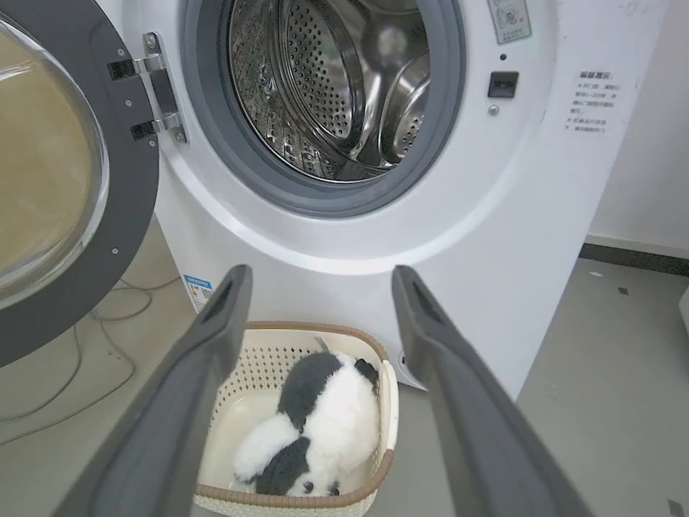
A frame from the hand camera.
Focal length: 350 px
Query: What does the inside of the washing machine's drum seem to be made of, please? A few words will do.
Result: Shiny metal, perhaps stainless steel
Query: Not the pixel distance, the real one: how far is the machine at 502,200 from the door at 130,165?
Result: 456 millimetres
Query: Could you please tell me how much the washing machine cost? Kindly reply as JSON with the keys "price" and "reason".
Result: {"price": null, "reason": "The photo doesn't show what the washing machine cost, so I can't tell."}
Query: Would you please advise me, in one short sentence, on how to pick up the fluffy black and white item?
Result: Close the gripper gently around a thick part of it and lift slowly, so it doesn't snag on the basket.
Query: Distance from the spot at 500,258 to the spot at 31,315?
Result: 549 millimetres
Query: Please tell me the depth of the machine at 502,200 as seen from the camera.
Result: 358 millimetres
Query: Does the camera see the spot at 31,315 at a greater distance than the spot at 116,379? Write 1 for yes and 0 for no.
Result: 0
